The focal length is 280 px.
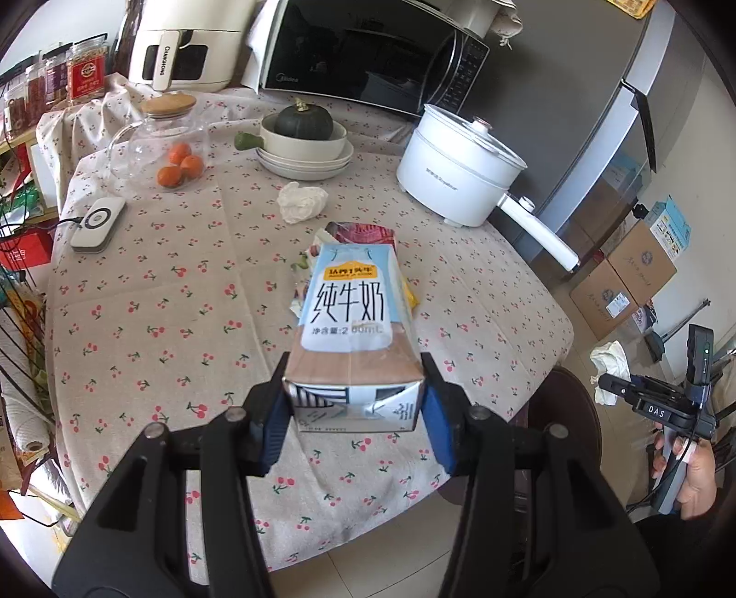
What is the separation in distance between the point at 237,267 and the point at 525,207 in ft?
1.659

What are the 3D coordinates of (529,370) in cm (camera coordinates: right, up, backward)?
(23.9, -11.2, -32.4)

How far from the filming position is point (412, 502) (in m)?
0.214

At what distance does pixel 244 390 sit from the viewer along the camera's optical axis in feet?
0.711

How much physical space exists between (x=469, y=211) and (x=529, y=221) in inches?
4.95

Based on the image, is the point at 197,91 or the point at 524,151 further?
the point at 524,151

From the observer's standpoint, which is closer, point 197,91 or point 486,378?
point 486,378

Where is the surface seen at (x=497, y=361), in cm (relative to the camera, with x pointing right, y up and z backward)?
(17.8, -9.1, -31.6)

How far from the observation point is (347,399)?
88mm

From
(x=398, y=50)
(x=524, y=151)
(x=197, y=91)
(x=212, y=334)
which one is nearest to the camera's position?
(x=212, y=334)

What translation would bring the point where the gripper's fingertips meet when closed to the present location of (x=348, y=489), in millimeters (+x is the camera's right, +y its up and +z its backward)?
(-5, -126, -56)

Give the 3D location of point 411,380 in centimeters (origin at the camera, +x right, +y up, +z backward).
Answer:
(1.9, -3.0, -9.0)

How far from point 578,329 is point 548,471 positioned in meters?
1.422

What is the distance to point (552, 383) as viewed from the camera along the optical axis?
0.416 metres

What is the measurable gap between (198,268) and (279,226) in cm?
12.4

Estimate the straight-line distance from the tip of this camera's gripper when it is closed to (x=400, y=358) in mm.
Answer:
41

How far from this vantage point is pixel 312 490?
181 mm

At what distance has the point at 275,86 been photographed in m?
0.380

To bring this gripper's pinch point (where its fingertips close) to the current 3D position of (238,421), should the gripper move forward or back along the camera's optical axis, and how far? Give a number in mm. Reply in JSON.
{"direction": "back", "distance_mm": 60}

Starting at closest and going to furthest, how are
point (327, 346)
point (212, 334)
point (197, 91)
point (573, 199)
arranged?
point (327, 346), point (212, 334), point (197, 91), point (573, 199)

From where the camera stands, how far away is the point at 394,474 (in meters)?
0.202

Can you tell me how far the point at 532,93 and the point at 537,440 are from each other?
812 millimetres

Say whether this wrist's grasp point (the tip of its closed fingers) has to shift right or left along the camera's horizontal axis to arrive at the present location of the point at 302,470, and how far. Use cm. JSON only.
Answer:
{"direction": "left", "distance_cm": 4.2}

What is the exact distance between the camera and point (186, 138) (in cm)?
36.3

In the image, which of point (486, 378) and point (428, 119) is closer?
point (486, 378)

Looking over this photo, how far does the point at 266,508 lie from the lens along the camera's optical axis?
0.521ft

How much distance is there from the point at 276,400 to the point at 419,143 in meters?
0.505
